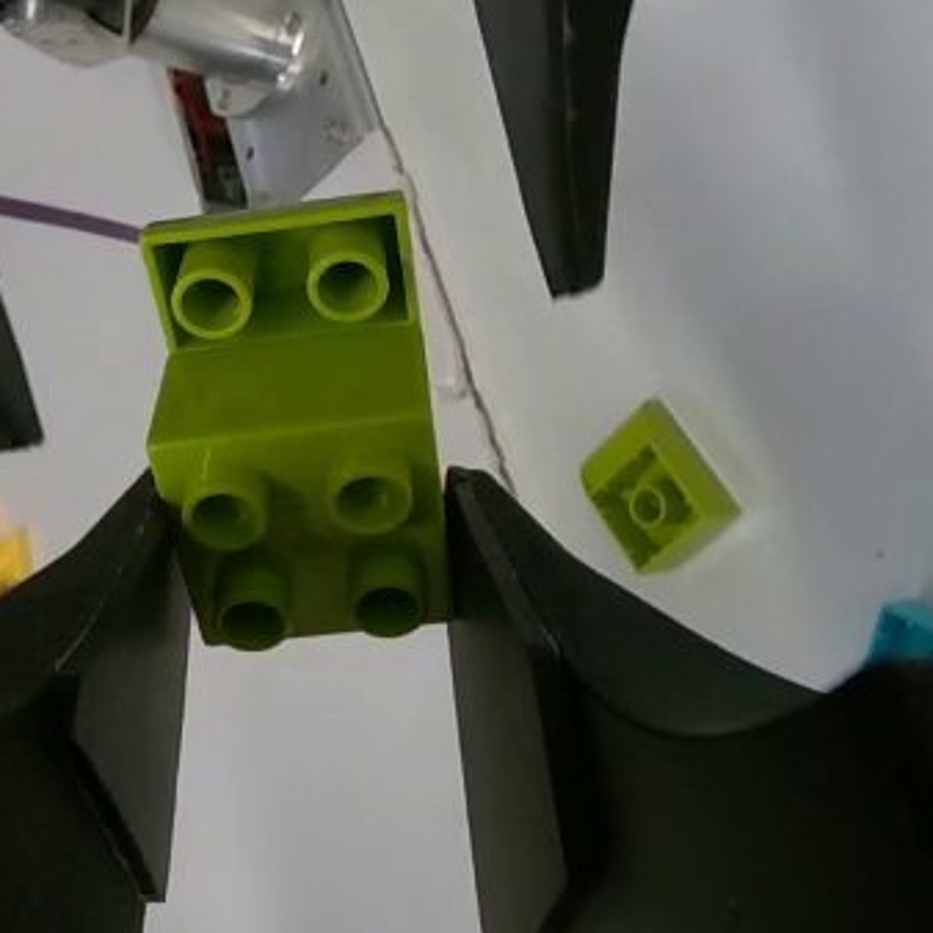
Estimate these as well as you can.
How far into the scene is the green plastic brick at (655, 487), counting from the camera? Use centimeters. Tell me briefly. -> 34.1 cm.
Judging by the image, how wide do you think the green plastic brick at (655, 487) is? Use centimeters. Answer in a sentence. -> My estimate is 3.7 cm.
